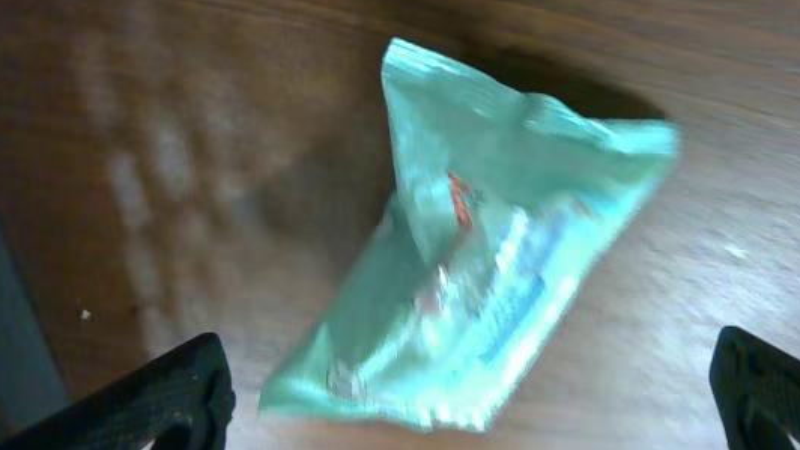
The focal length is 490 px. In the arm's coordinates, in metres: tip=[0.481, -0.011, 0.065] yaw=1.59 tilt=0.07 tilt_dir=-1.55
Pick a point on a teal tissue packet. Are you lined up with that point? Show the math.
Teal tissue packet: at (527, 178)
Going straight down, the gripper lands at: (478, 270)
Error right in the picture ≈ 0.011 m
Error up in the picture ≈ 0.020 m
Picture right, in the arm's axes = (cos(yaw), sin(yaw)) = (cos(1.59), sin(1.59)) = (-0.019, 1.000)
Picture up, in the arm's axes = (-sin(yaw), cos(yaw)) = (-1.000, -0.019)
Move = error right × picture right + error up × picture up = 0.011 × (-0.019, 1.000) + 0.020 × (-1.000, -0.019) = (-0.020, 0.011) m
Target = tip + move = (0.481, -0.011) + (-0.020, 0.011) = (0.461, 0.000) m
Length of the move = √((-0.020)² + 0.011²) = 0.023 m
Lined up (within 0.02 m)? 0.023 ≥ 0.02, so no
